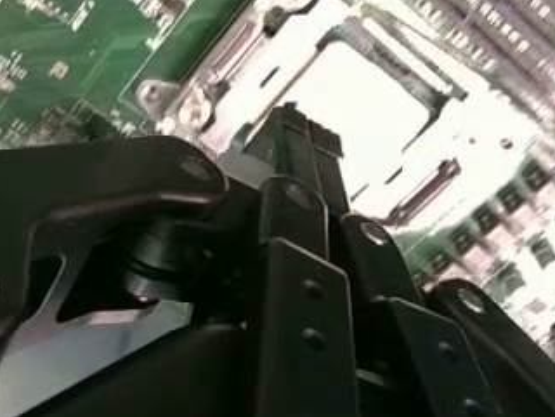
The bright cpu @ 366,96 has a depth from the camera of 196 millimetres.
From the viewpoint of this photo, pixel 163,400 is 76 millimetres away.
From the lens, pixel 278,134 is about 159 millimetres away.
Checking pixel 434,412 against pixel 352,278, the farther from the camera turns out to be pixel 352,278.
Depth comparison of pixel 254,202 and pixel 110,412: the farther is pixel 254,202.
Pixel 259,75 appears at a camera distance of 193 millimetres.
